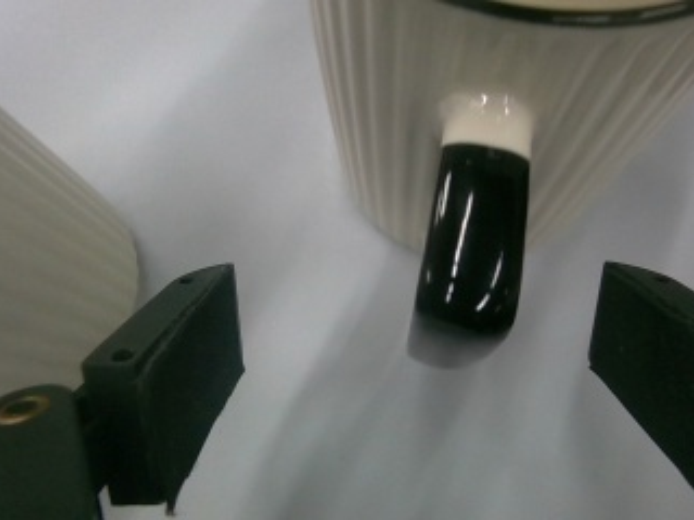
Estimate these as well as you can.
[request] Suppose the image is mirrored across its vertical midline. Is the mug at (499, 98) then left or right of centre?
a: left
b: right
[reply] a: left
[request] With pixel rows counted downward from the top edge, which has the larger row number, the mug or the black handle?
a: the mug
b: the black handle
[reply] b: the black handle
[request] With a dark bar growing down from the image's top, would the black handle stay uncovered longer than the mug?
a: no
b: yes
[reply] b: yes
